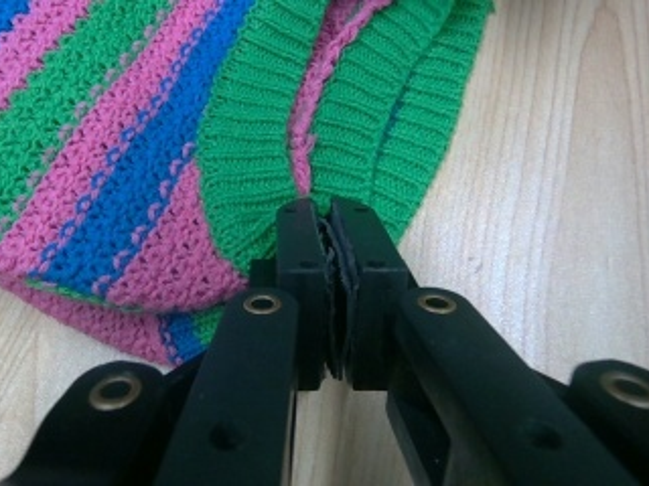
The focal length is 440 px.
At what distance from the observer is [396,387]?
0.258ft

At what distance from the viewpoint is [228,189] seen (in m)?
0.099

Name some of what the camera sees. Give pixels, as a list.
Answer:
- green band (266,152)

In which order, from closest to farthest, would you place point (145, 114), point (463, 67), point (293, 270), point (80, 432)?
point (80, 432) < point (293, 270) < point (145, 114) < point (463, 67)

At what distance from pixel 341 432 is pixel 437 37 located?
0.107m

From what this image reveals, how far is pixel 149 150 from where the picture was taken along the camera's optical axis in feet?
0.321

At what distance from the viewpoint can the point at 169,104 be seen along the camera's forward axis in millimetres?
101

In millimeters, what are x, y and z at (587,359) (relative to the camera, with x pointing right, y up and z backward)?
(60, -27, -105)

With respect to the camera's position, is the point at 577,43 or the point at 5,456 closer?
the point at 5,456

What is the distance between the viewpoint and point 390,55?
120 mm

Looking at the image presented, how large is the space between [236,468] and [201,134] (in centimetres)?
7.6

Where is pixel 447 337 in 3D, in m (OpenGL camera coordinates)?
(0.018, -0.014, -0.067)

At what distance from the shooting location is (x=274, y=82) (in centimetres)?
10.8

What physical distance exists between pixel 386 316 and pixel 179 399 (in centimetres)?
3.8

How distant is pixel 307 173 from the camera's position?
106mm

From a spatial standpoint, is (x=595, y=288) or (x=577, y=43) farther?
(x=577, y=43)

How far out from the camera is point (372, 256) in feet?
0.268

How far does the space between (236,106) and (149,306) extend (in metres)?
0.051
